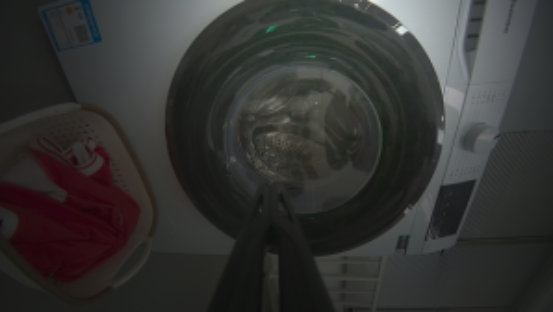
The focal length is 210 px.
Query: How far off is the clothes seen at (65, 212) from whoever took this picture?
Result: 11.3 inches
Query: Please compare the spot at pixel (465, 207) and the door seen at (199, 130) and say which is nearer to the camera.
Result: the door seen at (199, 130)
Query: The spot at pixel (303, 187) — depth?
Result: 17.0 inches
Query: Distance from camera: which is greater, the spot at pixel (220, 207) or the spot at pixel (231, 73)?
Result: the spot at pixel (220, 207)
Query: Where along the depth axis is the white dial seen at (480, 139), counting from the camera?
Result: 12.8 inches
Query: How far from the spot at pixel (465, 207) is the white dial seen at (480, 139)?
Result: 6.4 inches
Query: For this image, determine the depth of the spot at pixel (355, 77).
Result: 12.4 inches
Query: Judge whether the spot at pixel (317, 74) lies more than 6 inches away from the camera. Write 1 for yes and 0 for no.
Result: 1
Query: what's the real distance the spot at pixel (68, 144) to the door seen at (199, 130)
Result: 8.5 inches
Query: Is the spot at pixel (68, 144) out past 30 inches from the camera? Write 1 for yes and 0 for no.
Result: 0
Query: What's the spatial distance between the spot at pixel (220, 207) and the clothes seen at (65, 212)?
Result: 8.8 inches
